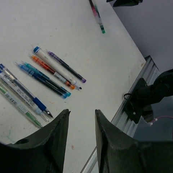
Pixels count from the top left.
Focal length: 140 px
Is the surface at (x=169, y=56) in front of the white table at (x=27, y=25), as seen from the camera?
No.
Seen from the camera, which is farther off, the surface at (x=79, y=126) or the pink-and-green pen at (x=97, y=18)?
pink-and-green pen at (x=97, y=18)
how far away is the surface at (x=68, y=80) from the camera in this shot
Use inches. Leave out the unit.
13
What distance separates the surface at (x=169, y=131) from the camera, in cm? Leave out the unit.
57
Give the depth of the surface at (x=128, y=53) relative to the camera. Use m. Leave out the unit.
0.57
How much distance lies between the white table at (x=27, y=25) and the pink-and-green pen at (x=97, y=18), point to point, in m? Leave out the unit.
0.27
